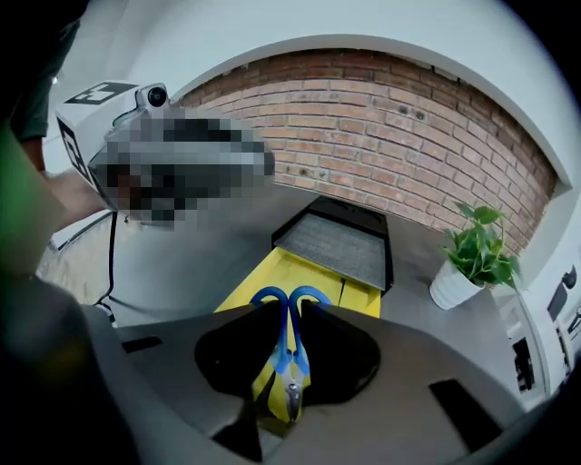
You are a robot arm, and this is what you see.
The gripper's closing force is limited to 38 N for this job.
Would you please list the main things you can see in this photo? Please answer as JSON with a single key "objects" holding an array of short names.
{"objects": ["scissors", "gripper fingers", "open yellow and black box", "potted plant", "wall", "grey tabletop", "handheld device with a black and white marker", "black cable"]}

Depth to the black-rimmed grey tray seen at 335,244, please. Roughly is fine.
245 mm

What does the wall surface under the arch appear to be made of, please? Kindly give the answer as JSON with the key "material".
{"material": "brick"}

130 mm — is the yellow box seen at 283,266 closer than that to the camera? Write 1 for yes and 0 for no.
0

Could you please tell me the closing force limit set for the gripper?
The gripper's closing force limit is 38 N.

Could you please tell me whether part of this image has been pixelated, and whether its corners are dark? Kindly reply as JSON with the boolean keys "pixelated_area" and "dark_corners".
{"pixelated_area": true, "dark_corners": true}

